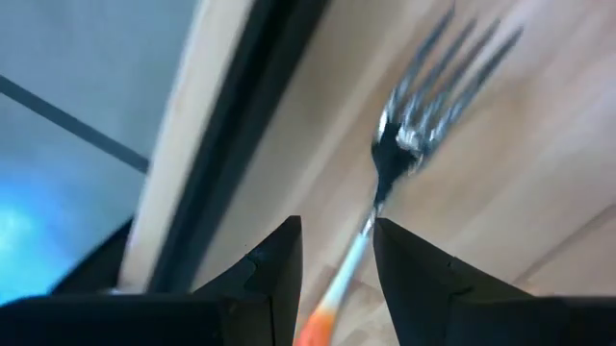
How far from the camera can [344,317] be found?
18.1 centimetres

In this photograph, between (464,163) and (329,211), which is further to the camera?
(329,211)

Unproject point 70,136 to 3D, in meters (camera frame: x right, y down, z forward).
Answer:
(-0.918, -0.151, 1.180)

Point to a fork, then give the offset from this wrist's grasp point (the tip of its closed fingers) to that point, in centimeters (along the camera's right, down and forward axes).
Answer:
(399,144), offset (2.6, -3.2, 1.6)

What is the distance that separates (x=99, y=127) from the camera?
1135 millimetres

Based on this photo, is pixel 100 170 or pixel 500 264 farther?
pixel 100 170

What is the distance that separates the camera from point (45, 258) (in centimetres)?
157.1

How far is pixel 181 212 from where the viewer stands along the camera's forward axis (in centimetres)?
14.0

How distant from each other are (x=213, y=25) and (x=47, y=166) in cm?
156.5

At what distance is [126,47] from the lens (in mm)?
976

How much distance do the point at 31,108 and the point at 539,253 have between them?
155.4 centimetres

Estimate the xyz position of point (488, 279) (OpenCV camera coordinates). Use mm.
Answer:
(37, 21, 64)

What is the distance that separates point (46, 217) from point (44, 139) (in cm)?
43.5

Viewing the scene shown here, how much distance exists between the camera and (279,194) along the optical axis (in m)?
0.148

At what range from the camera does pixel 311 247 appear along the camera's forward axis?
160mm

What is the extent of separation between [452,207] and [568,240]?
0.171 ft

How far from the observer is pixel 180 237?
14.7cm
